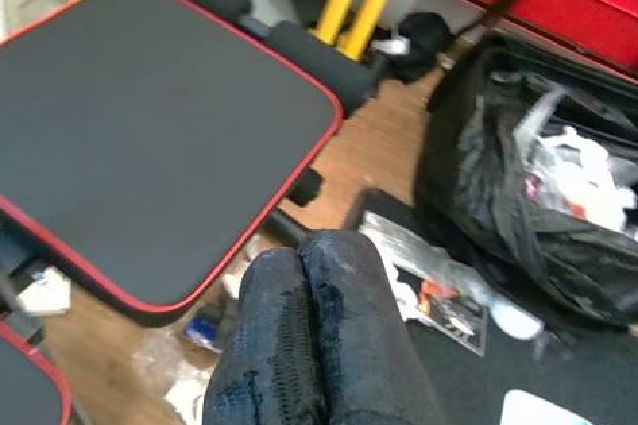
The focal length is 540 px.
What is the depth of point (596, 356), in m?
0.969
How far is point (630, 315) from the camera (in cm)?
89.3
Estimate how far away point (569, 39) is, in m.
1.222
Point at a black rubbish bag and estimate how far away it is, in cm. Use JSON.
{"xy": [579, 273], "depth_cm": 87.0}
